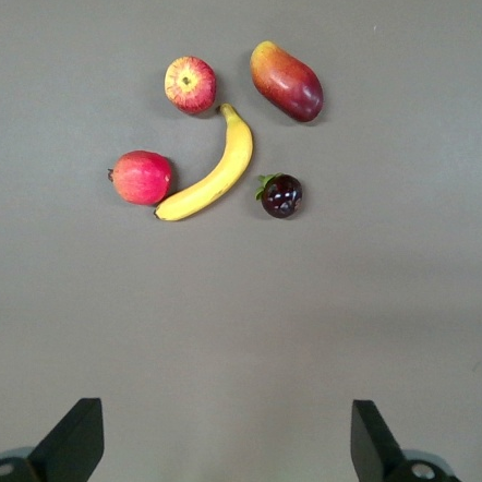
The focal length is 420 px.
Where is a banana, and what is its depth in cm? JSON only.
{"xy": [215, 176], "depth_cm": 59.1}
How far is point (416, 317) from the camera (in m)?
0.649
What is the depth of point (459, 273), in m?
0.634
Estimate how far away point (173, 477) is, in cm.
71.3
